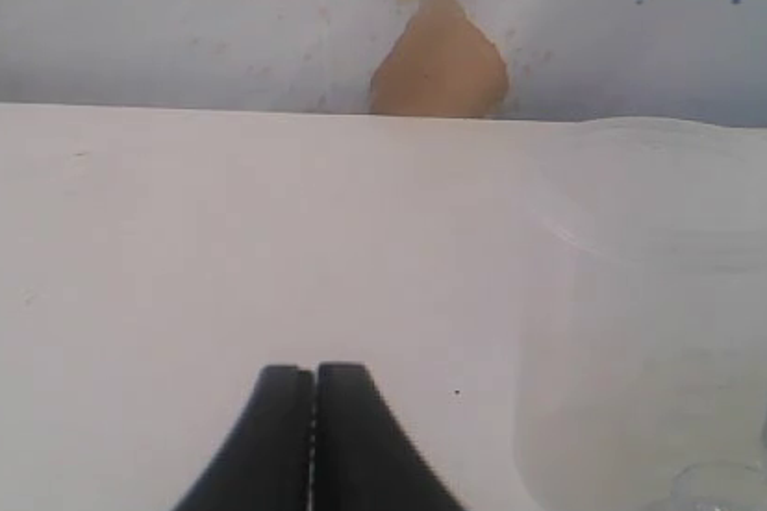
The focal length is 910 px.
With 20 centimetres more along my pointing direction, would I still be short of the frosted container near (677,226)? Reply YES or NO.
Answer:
NO
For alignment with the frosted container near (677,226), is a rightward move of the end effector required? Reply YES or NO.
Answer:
YES
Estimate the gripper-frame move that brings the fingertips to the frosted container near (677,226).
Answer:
12.2 centimetres right, 5.0 centimetres down, 17.3 centimetres forward
